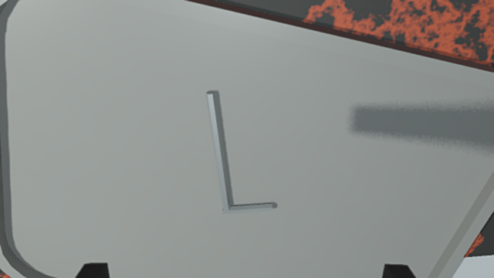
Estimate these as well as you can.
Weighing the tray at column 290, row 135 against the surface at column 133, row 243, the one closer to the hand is the tray.
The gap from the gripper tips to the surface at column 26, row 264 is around 8.1 inches.
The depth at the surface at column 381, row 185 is 9.6 inches.
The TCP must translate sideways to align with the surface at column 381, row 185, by 2.9 inches right.
